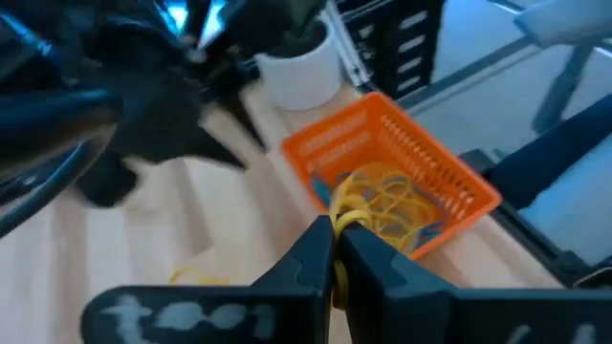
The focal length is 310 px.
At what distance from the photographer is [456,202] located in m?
0.255

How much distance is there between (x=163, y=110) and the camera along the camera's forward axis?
160 millimetres

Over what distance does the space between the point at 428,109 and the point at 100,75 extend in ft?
4.295

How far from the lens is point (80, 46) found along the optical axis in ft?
0.523

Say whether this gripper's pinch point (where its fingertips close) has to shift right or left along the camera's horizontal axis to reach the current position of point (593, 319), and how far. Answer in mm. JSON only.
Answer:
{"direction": "right", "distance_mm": 24}

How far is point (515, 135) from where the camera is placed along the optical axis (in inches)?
43.50

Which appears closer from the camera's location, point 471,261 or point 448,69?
point 471,261

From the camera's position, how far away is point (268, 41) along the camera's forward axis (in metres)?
0.201

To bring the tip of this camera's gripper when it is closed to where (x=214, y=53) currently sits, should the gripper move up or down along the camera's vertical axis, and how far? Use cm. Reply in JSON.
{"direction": "up", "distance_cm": 10.1}

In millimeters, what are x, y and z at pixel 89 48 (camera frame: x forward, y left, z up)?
(161, 115, 67)

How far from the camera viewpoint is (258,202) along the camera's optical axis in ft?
1.050

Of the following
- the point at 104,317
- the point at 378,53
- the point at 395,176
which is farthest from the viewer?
the point at 378,53

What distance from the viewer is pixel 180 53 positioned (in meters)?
0.189

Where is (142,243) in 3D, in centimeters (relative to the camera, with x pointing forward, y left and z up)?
(32.0, 17.3, -7.0)

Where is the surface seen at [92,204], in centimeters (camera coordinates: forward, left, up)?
(21.6, 15.2, -2.0)

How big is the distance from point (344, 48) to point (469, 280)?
0.287m

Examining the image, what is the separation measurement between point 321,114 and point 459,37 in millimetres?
1491

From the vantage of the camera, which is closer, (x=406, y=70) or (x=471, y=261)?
(x=471, y=261)

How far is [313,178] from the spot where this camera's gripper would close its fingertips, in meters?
0.198

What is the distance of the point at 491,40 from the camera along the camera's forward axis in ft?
4.783

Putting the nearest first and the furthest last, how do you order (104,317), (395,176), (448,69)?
(104,317), (395,176), (448,69)

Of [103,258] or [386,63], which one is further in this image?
[386,63]

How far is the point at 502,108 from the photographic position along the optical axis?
1.196 metres

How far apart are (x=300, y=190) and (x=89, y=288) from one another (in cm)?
22.9

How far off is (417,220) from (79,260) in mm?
343

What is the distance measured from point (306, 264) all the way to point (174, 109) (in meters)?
0.130

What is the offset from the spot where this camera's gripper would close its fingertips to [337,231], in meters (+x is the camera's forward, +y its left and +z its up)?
(-0.016, 0.001, 0.002)
